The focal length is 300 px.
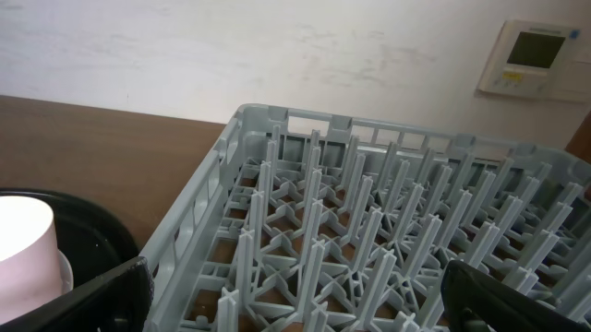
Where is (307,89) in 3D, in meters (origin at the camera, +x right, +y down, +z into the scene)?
(0.028, -0.148, 0.591)

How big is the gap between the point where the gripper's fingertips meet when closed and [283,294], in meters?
0.198

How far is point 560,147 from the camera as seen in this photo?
24.96 inches

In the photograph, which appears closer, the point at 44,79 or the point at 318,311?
the point at 318,311

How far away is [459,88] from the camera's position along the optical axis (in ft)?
1.908

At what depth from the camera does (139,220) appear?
35.1 centimetres

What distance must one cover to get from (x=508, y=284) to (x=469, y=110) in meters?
0.452

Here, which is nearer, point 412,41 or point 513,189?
point 513,189

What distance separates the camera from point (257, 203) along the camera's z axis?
0.269m

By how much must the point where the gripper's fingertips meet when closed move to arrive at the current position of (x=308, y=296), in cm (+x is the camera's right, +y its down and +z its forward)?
(1.3, 7.3, 14.9)

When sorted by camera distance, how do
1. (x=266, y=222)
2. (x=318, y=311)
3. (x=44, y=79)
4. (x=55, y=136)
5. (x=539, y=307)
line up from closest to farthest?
1. (x=539, y=307)
2. (x=318, y=311)
3. (x=266, y=222)
4. (x=55, y=136)
5. (x=44, y=79)

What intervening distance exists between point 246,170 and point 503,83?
0.515 meters

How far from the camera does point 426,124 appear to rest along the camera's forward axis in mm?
617

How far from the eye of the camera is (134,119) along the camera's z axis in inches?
23.24

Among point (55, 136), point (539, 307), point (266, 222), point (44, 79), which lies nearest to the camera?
point (539, 307)

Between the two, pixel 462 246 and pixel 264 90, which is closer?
pixel 462 246

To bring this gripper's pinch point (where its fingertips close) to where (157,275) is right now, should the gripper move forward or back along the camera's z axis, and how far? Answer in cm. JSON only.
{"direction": "forward", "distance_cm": 10.2}

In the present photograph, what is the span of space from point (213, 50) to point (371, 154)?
0.350m

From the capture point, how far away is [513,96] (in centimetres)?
58.6

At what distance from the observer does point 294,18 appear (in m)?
0.533

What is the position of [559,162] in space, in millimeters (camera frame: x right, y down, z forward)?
(398, -3, 443)

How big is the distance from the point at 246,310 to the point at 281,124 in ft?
0.919

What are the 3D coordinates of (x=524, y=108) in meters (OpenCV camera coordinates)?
(0.467, -0.114, 0.597)

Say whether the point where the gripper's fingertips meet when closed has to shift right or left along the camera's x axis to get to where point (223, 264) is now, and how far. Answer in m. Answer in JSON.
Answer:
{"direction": "left", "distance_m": 0.067}

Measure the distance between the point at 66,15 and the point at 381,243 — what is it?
66.1cm

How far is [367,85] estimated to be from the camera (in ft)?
1.916

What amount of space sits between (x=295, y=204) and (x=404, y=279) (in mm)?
152
